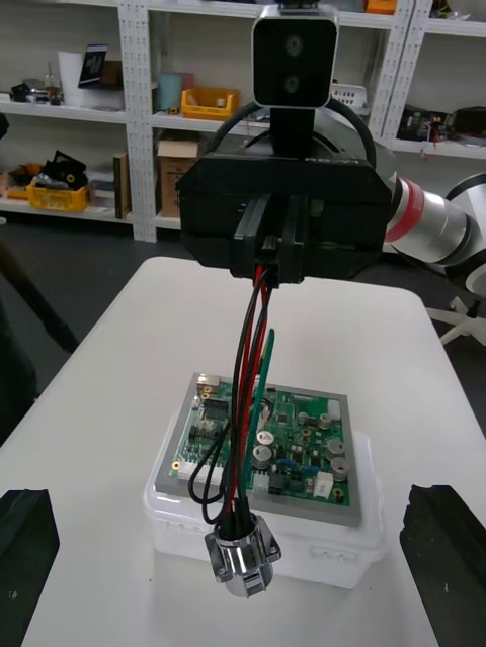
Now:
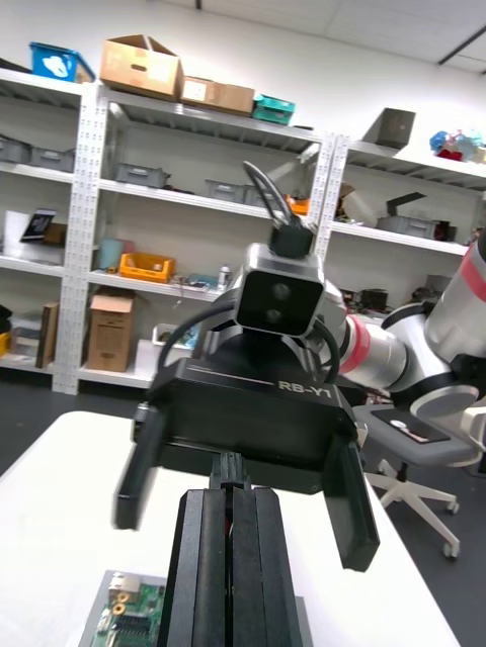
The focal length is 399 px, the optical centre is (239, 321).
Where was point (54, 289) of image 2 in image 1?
[120, 138]
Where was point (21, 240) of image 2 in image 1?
[79, 85]
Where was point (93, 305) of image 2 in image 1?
[160, 152]
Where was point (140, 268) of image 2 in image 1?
[202, 106]
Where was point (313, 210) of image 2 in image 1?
[403, 6]
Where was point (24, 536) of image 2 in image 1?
[132, 353]
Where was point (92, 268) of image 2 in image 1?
[154, 110]
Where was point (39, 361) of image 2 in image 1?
[118, 212]
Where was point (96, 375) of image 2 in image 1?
[172, 223]
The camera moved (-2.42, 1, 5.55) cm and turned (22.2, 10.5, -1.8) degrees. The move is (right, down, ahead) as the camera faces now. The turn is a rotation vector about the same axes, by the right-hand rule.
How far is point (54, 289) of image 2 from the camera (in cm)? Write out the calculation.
Match in image 1: (120, 138)
Lens distortion: small
With the camera's turn undone = (120, 138) rotated by (-22.2, -10.5, 1.8) degrees = (54, 293)
Parallax in y = 293 - 289 = 4 px, too small to triangulate
Depth by eye: about 264.0 cm
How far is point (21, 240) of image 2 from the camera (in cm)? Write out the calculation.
Match in image 1: (79, 85)
Lens distortion: too large to triangulate
Depth by eye: about 238.0 cm
